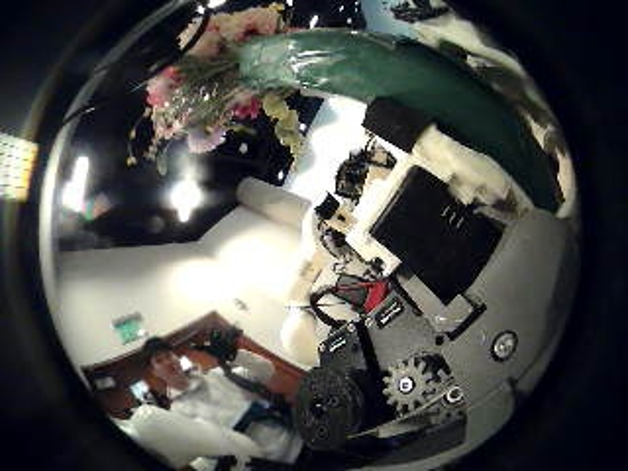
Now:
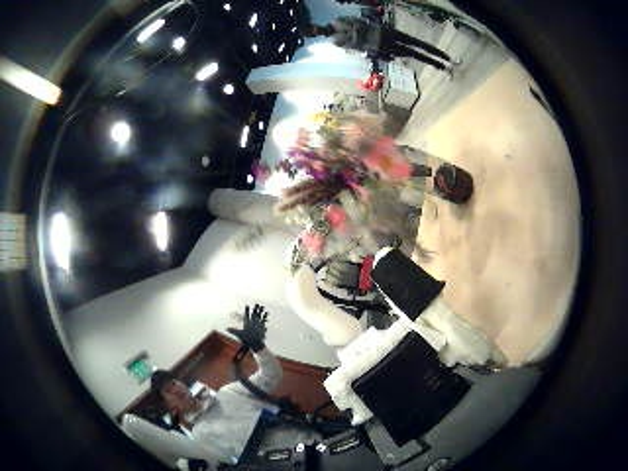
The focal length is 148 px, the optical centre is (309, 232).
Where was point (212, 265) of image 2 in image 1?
[227, 248]
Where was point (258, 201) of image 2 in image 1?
[284, 198]
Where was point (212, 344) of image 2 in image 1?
[209, 324]
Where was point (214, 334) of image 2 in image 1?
[214, 314]
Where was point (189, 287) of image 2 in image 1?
[199, 263]
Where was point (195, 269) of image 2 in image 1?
[209, 248]
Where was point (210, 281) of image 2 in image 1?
[222, 263]
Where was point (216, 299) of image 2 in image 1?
[224, 281]
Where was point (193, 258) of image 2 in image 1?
[209, 236]
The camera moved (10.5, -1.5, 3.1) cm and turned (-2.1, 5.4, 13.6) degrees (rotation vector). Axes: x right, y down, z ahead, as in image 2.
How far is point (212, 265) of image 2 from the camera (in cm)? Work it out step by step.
In image 1: (227, 248)
Lens distortion: too large to triangulate
Depth ≈ 216.1 cm
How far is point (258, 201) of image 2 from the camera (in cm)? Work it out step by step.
In image 1: (284, 198)
Lens distortion: small
Corrected for the turn = (284, 198) rotated by (2.1, -5.4, -13.6) degrees = (261, 200)
Parallax in x = 261 - 258 = 3 px, too small to triangulate
Depth ≈ 253.6 cm
